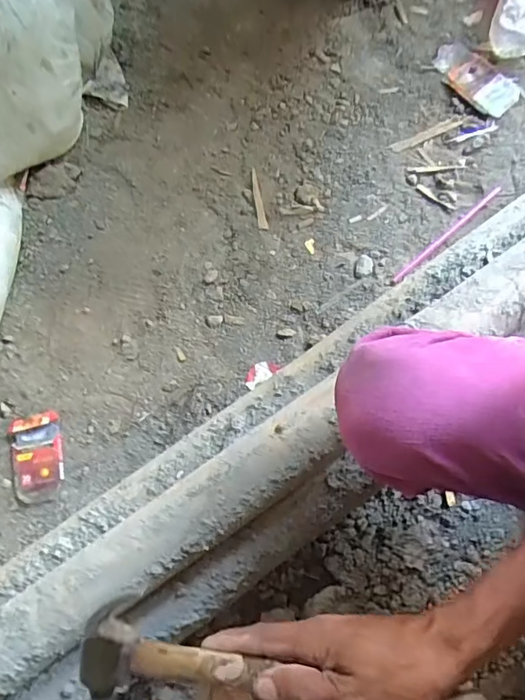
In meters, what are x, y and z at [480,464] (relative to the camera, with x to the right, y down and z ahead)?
(0.162, 0.085, 0.378)

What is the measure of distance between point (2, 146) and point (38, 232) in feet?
0.468

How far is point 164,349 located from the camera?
2.644 feet

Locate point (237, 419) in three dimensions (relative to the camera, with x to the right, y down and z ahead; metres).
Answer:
(-0.030, 0.084, 0.620)

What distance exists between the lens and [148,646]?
354 mm

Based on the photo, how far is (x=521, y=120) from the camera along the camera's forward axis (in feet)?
2.763

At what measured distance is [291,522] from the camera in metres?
0.589

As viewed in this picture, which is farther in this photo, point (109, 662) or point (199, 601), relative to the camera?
point (199, 601)

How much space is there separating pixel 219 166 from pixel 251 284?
0.224m

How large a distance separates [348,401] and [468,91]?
73.6cm

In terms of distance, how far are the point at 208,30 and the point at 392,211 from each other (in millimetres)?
484

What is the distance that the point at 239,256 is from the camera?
82.5cm

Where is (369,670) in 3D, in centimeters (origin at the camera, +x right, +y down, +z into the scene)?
(6.4, 19.1, 30.3)

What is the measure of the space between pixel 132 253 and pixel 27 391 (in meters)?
0.279

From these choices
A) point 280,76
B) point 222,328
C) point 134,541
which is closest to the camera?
point 134,541

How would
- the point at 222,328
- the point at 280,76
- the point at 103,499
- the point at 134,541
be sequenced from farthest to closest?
the point at 280,76, the point at 222,328, the point at 103,499, the point at 134,541

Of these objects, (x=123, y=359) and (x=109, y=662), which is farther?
(x=123, y=359)

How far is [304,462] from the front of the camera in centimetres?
54.6

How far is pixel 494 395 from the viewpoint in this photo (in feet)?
1.211

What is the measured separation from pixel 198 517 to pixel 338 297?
1.355 ft

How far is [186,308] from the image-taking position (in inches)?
32.22

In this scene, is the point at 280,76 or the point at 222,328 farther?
the point at 280,76

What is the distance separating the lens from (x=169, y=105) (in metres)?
0.909
